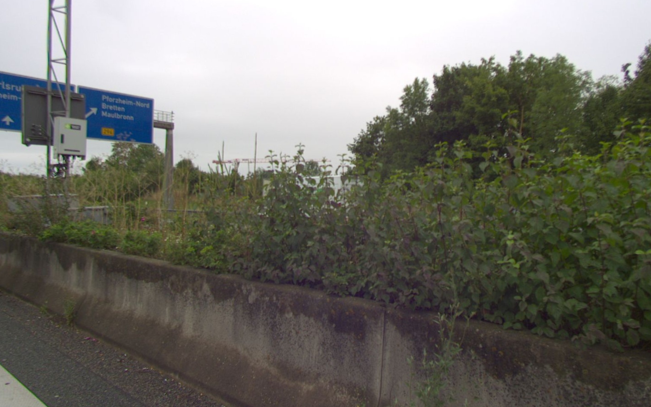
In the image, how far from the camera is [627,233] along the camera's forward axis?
1.96 metres

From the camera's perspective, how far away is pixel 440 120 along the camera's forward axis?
34658 millimetres

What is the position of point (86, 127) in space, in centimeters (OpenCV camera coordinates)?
(-462, -143, 876)

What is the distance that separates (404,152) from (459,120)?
5154 mm

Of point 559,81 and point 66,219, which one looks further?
point 559,81

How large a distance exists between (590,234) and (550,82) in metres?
30.8

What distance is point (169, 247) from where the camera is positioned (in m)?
5.47

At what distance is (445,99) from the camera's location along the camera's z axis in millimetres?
33787

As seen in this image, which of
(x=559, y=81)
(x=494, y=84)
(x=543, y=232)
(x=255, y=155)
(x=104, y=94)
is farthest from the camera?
(x=104, y=94)

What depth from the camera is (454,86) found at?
3472cm

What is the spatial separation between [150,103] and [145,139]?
11.2 ft

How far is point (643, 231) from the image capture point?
200cm

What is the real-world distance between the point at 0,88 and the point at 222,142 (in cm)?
3751

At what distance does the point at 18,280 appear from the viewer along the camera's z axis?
7096 mm

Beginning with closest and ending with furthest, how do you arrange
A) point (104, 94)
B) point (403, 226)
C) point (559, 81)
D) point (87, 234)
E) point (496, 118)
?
1. point (403, 226)
2. point (87, 234)
3. point (559, 81)
4. point (496, 118)
5. point (104, 94)

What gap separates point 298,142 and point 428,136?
32594 mm

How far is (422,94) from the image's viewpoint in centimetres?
3612

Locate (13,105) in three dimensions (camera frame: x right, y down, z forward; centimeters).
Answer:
(-2362, -723, 3421)

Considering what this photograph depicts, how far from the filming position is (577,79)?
26.2 metres

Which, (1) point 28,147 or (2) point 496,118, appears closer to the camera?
(1) point 28,147

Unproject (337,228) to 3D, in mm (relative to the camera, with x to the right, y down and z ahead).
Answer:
(98, 192, 3624)

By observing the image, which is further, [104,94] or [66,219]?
[104,94]

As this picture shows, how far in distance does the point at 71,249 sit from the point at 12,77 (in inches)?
1439
